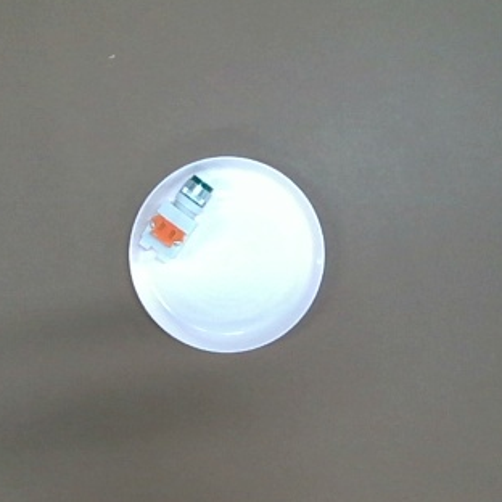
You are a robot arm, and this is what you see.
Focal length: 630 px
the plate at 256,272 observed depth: 60.1 cm
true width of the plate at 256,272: 18.6 cm
